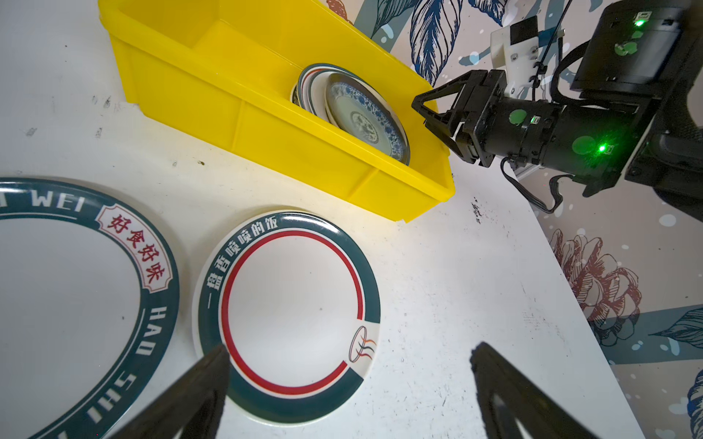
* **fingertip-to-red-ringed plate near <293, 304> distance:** 6.4 inches.
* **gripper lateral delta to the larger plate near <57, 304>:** 7.6 inches left.
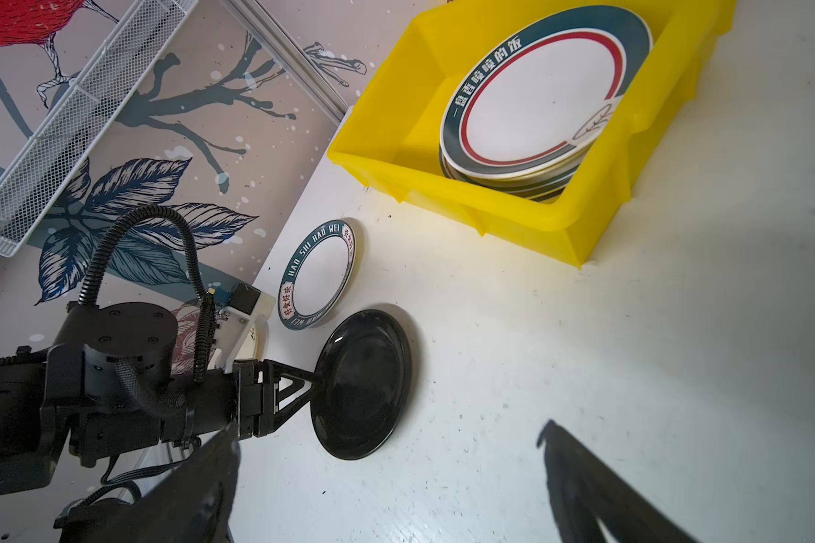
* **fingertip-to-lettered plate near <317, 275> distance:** 16.7 inches.
